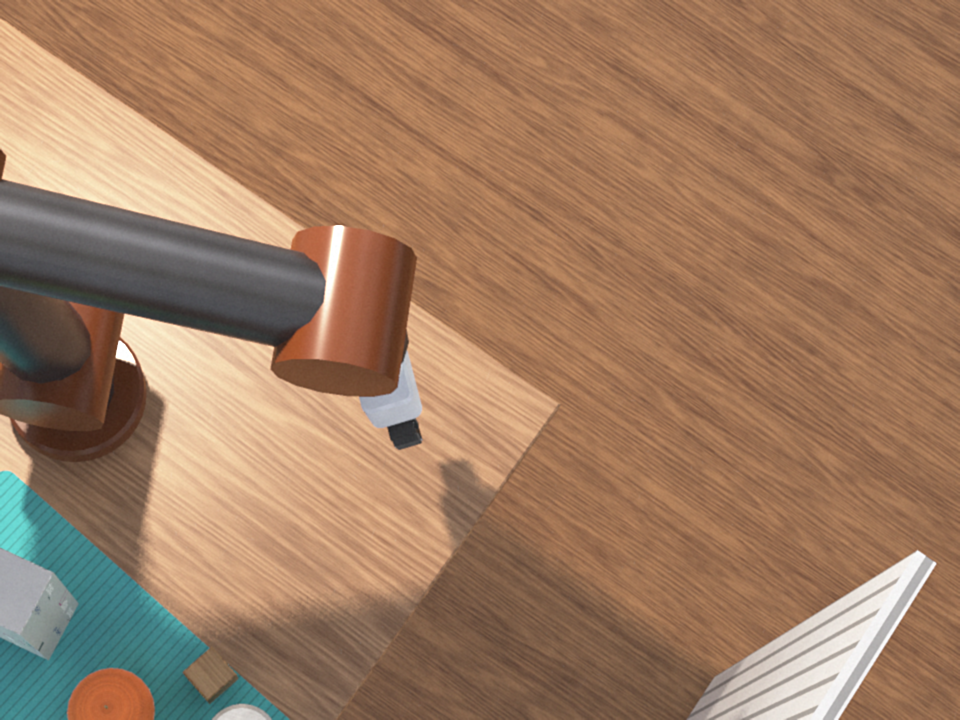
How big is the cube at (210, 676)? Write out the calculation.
Real size: about 3.8 cm
Edge pixels: (197, 660), (223, 690)
Size in pixels = sqrt((223 - 197)^2 + (690 - 660)^2) = 40 px
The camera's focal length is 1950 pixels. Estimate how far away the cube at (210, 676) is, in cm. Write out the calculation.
Depth = focal length * real size / size in pixels = 1950 * 3.8 / 40 = 185.2 cm
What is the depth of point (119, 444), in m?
1.931
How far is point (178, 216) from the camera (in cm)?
201.2
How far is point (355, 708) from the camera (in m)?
2.604
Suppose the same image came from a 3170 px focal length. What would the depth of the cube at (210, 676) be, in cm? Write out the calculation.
Depth = focal length * real size / size in pixels = 3170 * 3.8 / 40 = 301.1 cm
